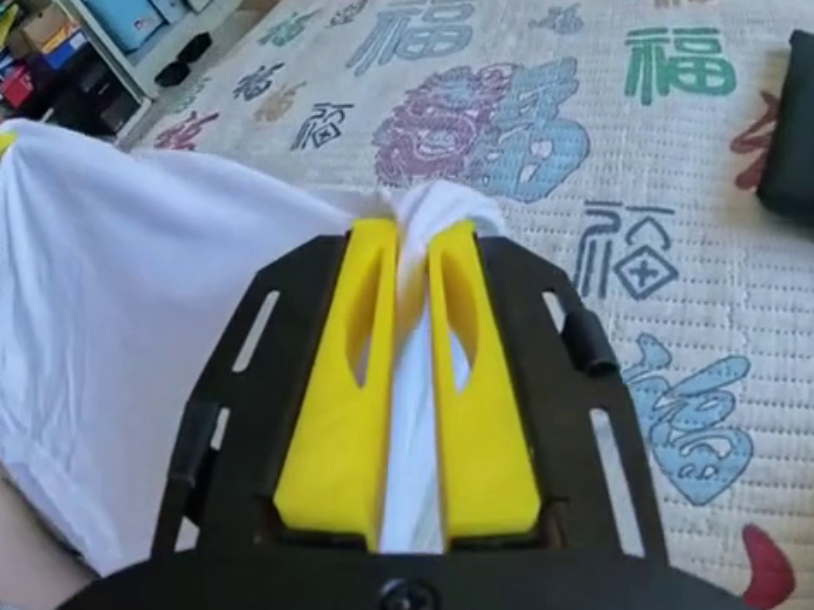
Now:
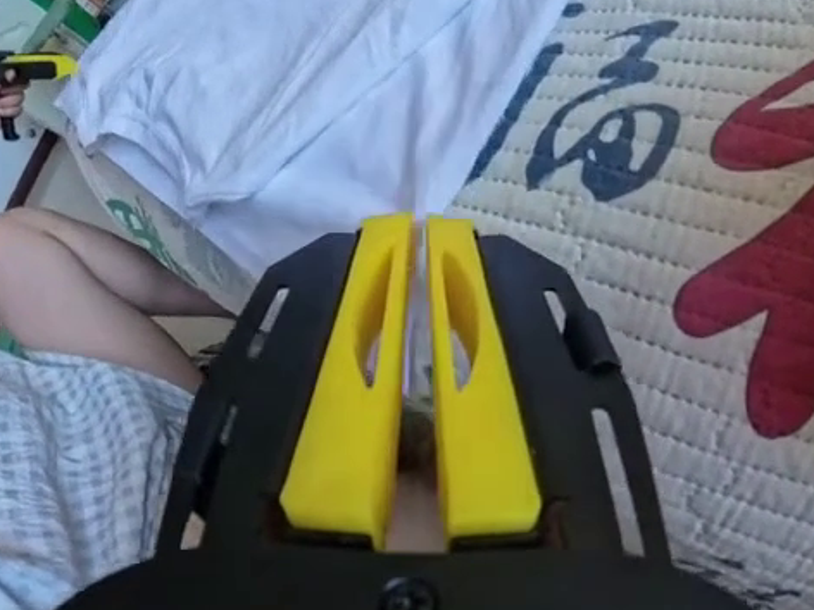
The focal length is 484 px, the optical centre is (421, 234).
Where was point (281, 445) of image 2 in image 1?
on the gripper
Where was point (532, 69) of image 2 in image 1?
hidden
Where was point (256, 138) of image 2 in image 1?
hidden
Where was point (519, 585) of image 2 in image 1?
on the gripper
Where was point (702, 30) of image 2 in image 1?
hidden
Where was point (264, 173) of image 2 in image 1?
out of view
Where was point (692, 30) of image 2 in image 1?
hidden
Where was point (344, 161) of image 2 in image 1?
out of view
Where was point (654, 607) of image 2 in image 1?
on the gripper
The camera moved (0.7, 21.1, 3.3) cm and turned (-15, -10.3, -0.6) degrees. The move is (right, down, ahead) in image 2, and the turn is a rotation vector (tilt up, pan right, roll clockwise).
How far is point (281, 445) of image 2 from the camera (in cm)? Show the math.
Match in image 1: it moves with the camera, so can't triangulate
Depth ≈ 6.7 cm
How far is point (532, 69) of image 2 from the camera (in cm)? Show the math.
Match in image 1: hidden, so can't triangulate
Depth ≈ 21.1 cm
